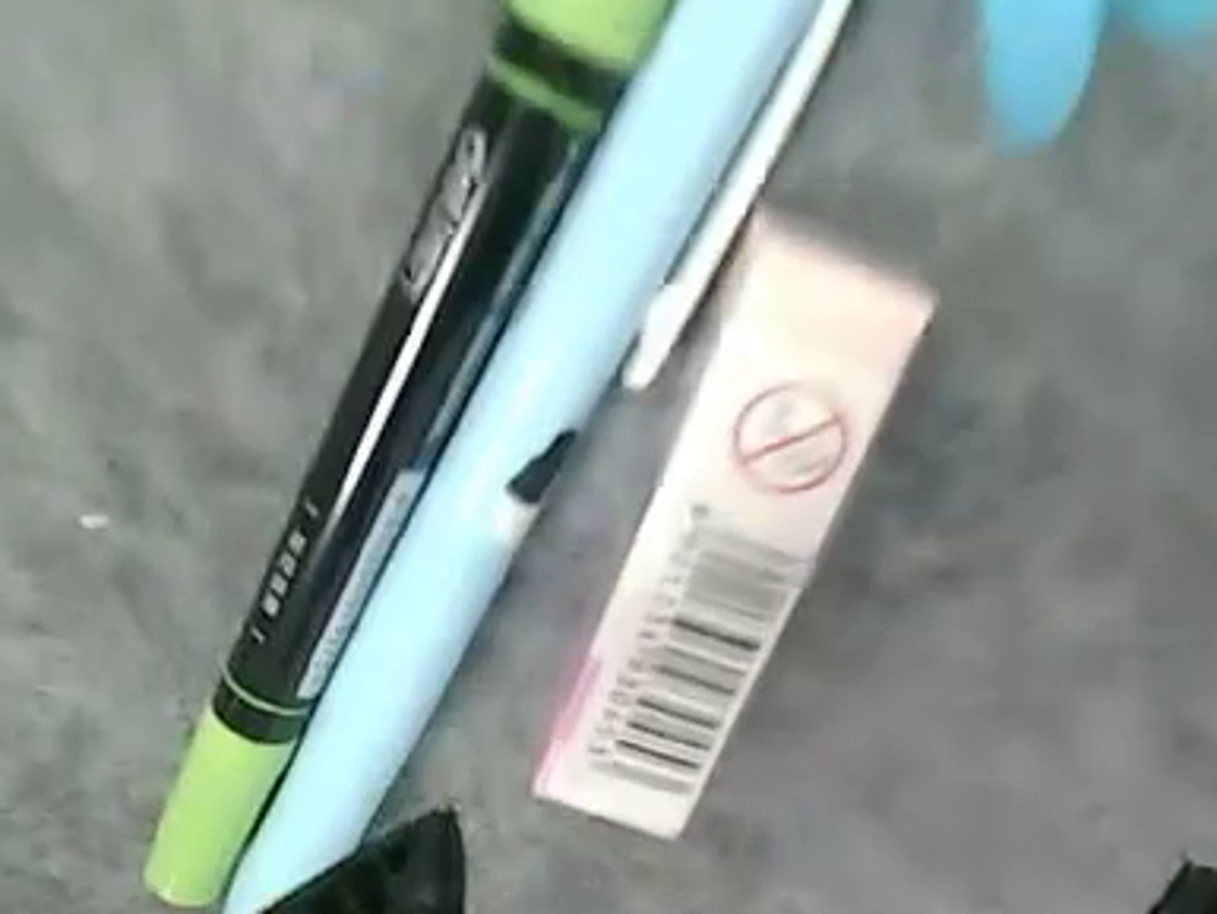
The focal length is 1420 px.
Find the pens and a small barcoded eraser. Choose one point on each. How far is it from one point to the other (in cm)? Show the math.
Pens: pixel (497, 387), depth ≈ 12.9 cm
Small barcoded eraser: pixel (738, 558), depth ≈ 12.8 cm
Difference in the image plane ≈ 2.7 cm
Depth difference = 12.9 - 12.8 = 0.1 cm
Straight-line distance = √(difference in the image plane² + depth difference²) = √(2.7² + 0.1²) = 2.7 cm
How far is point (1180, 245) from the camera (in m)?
0.130
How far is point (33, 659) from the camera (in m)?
0.154
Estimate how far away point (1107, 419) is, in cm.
13.7
